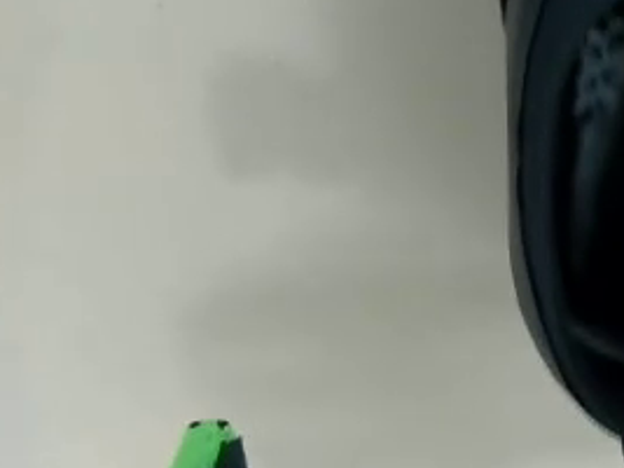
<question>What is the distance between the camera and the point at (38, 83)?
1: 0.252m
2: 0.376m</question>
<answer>1: 0.252m</answer>
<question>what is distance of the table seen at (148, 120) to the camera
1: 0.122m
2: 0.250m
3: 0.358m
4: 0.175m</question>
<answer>2: 0.250m</answer>
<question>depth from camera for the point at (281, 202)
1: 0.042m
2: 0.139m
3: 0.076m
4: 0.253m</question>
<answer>4: 0.253m</answer>
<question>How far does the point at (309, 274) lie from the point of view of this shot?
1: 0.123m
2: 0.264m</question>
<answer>2: 0.264m</answer>
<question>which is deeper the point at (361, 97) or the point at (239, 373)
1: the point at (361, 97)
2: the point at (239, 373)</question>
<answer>2: the point at (239, 373)</answer>
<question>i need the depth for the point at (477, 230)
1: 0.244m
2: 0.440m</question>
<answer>1: 0.244m</answer>
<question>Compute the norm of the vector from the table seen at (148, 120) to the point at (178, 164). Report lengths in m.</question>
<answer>0.016m</answer>
